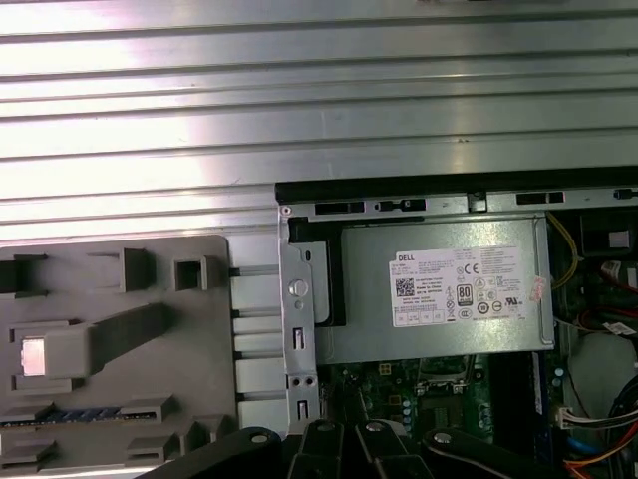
Estimate the distance from the camera to the point at (x=371, y=115).
=> 0.389 m
Next: the point at (x=330, y=110) or the point at (x=437, y=335), which is closer to the camera?
=> the point at (x=437, y=335)
Let me know whether the point at (x=293, y=75) is farther from the camera than 0.23 m. Answer yes or no.
=> yes
distance from the point at (x=371, y=115) to the point at (x=353, y=389)?
=> 0.262 m
Estimate depth: the point at (x=3, y=377).
=> 0.363 m
I'd like the distance from the camera to the point at (x=353, y=389).
=> 0.357 m
